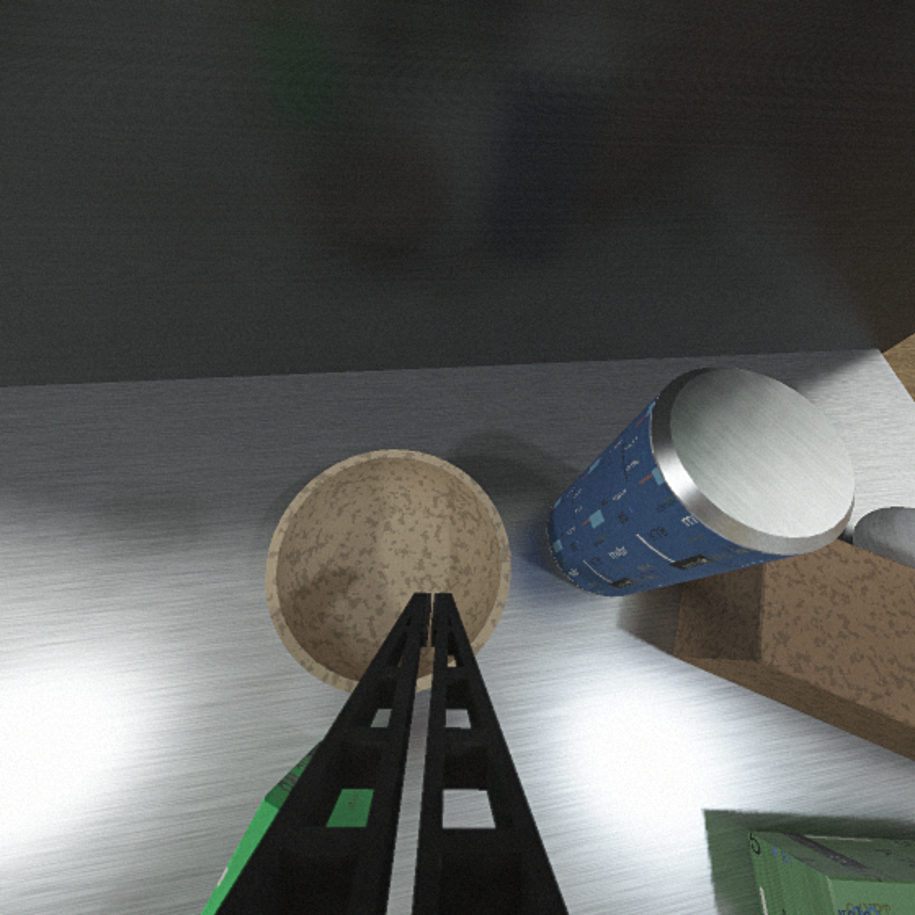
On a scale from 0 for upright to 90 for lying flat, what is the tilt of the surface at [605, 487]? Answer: 0 degrees
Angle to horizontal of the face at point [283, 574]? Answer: 84 degrees
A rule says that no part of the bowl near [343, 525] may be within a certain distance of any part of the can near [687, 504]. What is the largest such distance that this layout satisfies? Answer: 0.033 m
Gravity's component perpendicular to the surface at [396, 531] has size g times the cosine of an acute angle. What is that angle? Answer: 0 degrees
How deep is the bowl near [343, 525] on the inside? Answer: 0.038 m
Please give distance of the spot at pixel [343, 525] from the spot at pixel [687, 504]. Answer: 0.162 m
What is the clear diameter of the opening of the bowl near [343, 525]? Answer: 0.097 m
